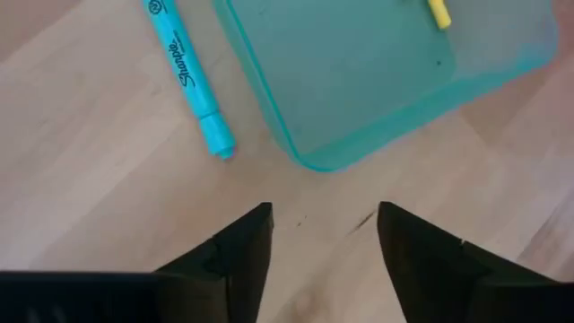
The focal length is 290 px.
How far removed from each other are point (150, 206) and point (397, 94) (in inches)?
7.93

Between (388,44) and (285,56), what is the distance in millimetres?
87

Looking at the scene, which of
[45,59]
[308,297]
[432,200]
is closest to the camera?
[45,59]

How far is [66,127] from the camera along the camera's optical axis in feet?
0.574

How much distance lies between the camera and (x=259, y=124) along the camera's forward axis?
0.673 feet

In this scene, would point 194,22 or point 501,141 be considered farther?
point 501,141

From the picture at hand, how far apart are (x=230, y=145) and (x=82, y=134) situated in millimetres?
90

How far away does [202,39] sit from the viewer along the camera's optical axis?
19.5 cm

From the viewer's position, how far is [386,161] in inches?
9.06

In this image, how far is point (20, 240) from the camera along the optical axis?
0.553 ft

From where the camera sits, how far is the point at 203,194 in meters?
0.195

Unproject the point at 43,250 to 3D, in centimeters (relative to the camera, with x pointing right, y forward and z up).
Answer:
(-14.7, 17.1, -5.2)

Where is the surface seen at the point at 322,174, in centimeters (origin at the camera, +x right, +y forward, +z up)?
(2.4, 21.7, -0.8)

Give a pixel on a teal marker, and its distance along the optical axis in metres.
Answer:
(190,74), 0.178 metres

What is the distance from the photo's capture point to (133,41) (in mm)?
185

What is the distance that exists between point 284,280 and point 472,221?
0.566 ft

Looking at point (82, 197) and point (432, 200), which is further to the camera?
point (432, 200)

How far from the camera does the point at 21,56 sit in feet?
0.555
